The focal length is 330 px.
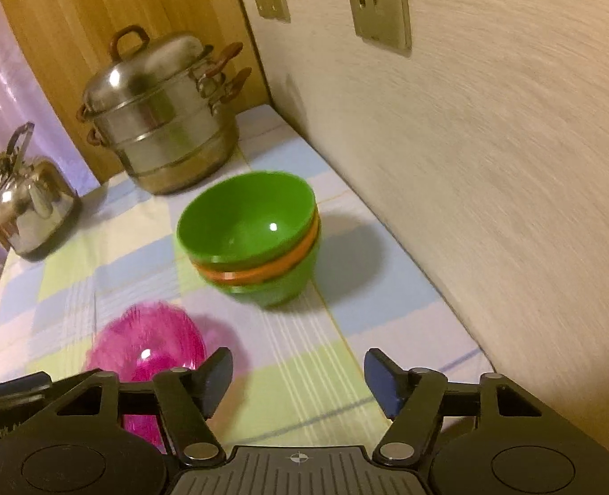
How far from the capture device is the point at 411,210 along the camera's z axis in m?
0.36

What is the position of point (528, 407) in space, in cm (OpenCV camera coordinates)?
(5.9, 4.0, 6.6)

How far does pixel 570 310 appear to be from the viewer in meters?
0.17

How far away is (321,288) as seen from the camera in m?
0.40

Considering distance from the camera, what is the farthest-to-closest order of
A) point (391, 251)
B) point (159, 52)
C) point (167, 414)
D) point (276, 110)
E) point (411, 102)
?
point (276, 110) → point (159, 52) → point (391, 251) → point (411, 102) → point (167, 414)

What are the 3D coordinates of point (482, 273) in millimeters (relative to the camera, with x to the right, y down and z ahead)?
(158, 21, 265)

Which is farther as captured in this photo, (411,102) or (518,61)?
(411,102)

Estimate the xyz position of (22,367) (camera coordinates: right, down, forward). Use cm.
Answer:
(-50.6, 20.2, 40.8)

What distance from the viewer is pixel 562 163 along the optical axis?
0.14 meters

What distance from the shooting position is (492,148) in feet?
0.64

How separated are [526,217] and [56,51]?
2.896 feet

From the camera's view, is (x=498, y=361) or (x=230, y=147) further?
(x=230, y=147)

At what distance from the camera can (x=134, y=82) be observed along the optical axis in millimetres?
452

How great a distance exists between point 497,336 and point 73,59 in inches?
35.92

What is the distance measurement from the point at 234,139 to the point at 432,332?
0.51 meters

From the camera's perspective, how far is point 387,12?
217mm

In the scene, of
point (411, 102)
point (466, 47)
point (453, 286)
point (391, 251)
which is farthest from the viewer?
point (391, 251)

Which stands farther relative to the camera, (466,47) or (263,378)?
(263,378)

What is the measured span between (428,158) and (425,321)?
0.17m

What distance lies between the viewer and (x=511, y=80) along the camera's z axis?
0.488 feet

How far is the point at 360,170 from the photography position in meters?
0.46

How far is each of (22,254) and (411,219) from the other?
2.723 feet

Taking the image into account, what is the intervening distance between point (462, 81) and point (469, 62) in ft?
0.06
